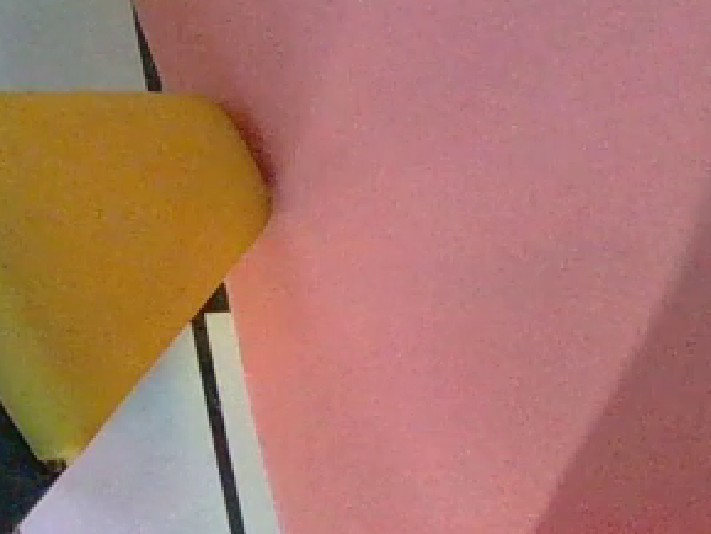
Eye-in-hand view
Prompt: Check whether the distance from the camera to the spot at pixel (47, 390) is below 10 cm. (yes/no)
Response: yes

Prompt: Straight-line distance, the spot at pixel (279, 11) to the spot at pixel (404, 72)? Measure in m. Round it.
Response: 0.02 m

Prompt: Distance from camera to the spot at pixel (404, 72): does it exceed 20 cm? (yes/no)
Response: no

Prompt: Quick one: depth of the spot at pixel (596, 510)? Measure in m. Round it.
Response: 0.08 m

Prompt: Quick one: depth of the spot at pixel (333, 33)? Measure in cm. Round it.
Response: 9 cm

